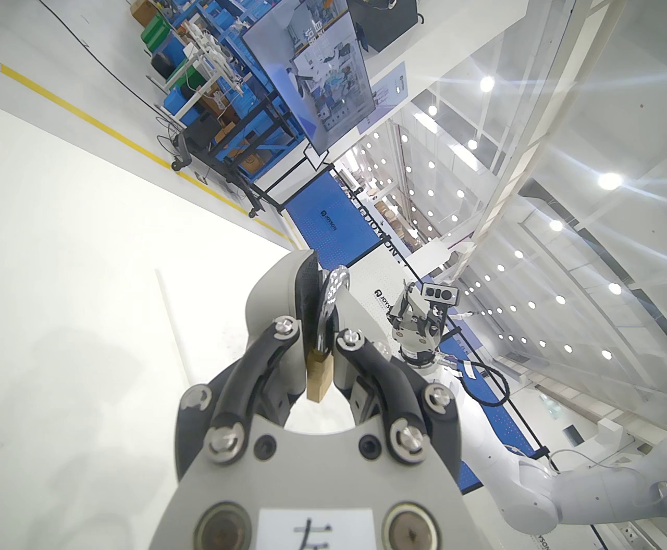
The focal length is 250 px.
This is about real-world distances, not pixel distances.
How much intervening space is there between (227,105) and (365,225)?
2.22 m

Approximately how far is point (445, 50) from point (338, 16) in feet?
6.99

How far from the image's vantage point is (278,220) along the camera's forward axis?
3.70 meters

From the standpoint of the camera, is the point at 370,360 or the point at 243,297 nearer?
the point at 370,360

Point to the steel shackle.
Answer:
(335, 283)

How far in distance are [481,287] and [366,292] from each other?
6.42 m

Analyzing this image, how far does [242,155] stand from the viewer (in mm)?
2551

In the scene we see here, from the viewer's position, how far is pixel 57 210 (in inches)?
9.34

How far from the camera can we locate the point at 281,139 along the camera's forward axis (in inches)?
118.51

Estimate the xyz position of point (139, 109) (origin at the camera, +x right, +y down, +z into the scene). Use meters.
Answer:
(-1.624, -1.459, 2.070)

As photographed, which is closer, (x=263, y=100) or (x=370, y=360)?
(x=370, y=360)

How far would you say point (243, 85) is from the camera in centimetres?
274.1

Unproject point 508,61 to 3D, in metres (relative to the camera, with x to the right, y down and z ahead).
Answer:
(4.004, -4.659, 4.955)

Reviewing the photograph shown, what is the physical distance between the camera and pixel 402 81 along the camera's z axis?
3.19m

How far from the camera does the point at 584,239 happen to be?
18.363ft

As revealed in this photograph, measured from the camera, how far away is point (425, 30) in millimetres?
2776

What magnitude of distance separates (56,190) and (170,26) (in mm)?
4913
